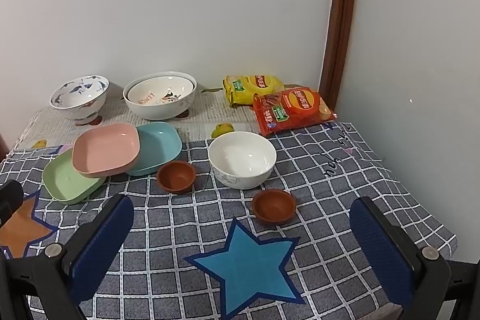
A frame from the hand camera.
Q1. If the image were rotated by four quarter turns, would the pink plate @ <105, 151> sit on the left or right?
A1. left

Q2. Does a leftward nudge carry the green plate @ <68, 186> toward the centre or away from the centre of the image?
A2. away from the centre

